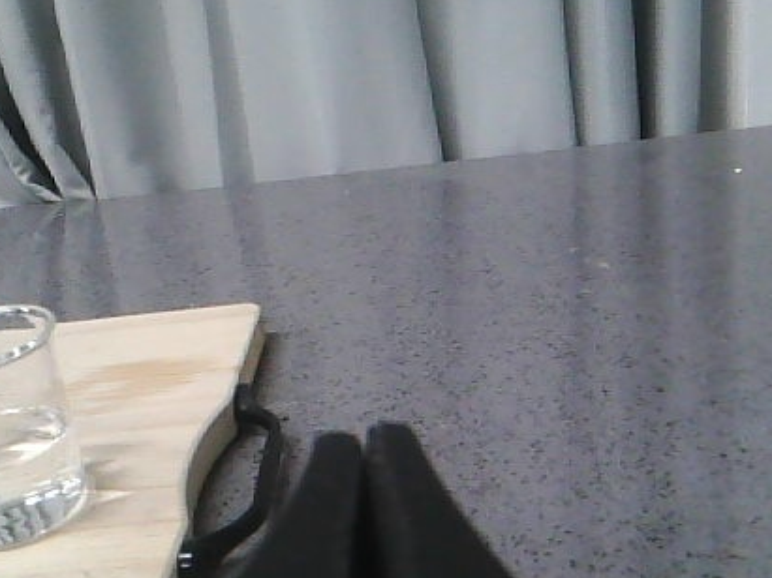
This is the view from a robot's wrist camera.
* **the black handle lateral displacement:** Left: 4.9 centimeters
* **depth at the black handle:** 27.0 centimeters
